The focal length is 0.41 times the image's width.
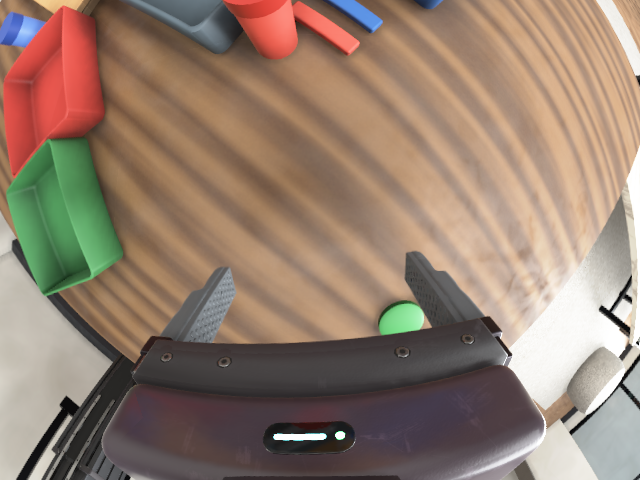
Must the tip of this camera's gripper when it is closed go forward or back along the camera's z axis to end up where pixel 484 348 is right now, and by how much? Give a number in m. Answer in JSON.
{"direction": "back", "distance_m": 0.103}

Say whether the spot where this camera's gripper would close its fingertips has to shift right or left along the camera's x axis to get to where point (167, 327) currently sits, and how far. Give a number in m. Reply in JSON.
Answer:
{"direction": "left", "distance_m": 0.068}

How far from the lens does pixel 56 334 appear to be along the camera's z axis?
93.4cm

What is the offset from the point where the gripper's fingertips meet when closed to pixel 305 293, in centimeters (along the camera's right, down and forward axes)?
(-1.1, 2.5, 5.9)

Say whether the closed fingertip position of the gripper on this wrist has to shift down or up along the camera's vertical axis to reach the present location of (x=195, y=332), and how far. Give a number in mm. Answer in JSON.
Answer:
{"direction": "down", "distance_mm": 21}

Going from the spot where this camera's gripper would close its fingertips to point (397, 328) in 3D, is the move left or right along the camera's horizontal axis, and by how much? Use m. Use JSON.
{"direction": "right", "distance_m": 0.073}

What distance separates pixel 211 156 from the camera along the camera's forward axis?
0.183 metres

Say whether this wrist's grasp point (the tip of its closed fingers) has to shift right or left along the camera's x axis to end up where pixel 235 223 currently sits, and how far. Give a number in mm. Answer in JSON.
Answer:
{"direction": "left", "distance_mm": 66}

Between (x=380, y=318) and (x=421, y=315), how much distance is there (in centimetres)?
3.9

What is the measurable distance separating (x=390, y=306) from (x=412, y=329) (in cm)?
3.5

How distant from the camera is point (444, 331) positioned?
0.230 ft

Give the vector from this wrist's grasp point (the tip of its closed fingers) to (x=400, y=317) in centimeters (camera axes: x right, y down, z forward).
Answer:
(7.4, 4.9, 6.0)

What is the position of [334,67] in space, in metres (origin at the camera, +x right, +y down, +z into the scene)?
(0.011, -0.126, 0.163)

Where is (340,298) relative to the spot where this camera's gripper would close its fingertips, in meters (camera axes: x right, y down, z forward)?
(0.019, 0.030, 0.061)

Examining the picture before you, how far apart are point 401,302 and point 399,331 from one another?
0.099 feet

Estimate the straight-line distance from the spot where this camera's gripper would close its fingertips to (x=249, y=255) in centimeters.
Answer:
7.4

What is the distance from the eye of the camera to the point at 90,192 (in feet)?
0.560

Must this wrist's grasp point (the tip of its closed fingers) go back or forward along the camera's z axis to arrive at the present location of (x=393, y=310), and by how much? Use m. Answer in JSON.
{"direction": "forward", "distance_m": 0.058}

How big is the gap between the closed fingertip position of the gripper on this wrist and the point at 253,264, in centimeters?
7.4

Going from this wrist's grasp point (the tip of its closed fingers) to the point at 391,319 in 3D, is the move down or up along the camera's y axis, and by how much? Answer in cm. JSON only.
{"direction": "down", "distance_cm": 5.0}
